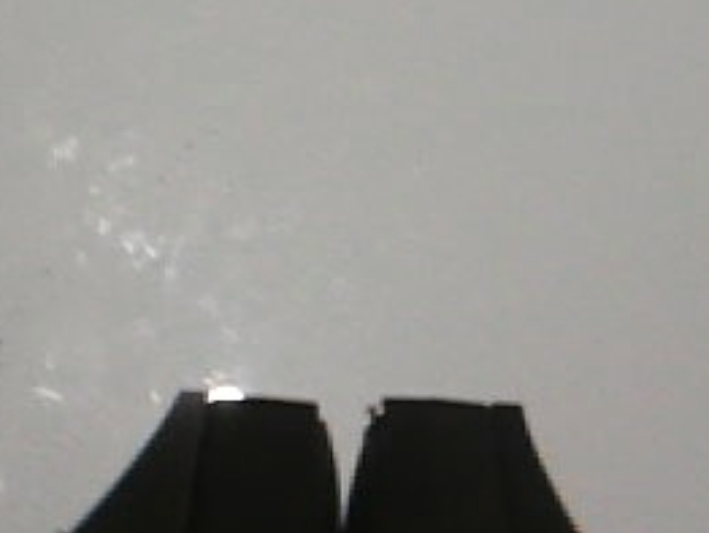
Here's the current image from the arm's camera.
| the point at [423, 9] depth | 51.6 centimetres |
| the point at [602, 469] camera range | 39.9 centimetres |
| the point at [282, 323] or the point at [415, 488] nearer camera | the point at [415, 488] |
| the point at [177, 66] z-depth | 49.6 centimetres |
